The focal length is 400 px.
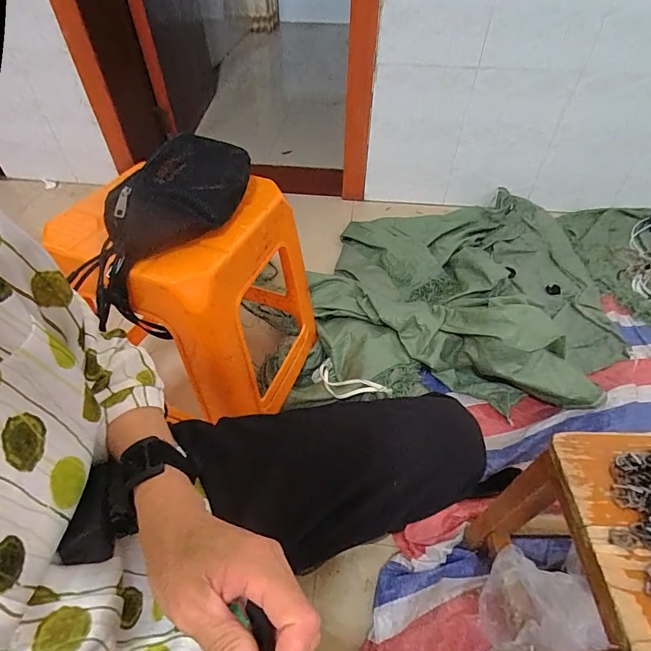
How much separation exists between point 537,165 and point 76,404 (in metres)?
1.58

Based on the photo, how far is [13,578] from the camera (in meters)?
0.22

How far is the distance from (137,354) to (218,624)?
24.7 centimetres

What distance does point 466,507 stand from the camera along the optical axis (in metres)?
0.74

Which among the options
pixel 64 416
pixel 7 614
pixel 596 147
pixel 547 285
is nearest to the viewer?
pixel 7 614

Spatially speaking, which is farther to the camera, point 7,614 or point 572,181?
point 572,181

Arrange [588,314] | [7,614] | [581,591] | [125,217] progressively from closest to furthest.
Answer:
[7,614], [125,217], [581,591], [588,314]

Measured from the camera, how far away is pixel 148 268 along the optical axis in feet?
1.64

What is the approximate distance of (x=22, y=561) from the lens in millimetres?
227

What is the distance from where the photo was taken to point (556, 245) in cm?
131.7

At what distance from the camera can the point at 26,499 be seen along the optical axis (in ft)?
0.78

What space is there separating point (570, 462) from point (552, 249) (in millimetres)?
1070

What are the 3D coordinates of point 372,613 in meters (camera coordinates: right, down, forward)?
(0.077, 0.470, 0.648)

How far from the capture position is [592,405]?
2.771 feet

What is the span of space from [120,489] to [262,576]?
136mm

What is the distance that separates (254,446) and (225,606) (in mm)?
205

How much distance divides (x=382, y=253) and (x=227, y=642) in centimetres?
107.8

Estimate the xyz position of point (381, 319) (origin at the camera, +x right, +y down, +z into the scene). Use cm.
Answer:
(13.1, -1.4, 92.7)

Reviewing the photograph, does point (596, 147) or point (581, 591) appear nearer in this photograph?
point (581, 591)

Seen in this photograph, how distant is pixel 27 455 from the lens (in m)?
0.25

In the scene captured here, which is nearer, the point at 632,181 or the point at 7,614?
the point at 7,614

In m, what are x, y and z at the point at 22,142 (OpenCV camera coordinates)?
(-0.396, -0.239, 0.519)

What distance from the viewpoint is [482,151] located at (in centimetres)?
136.5
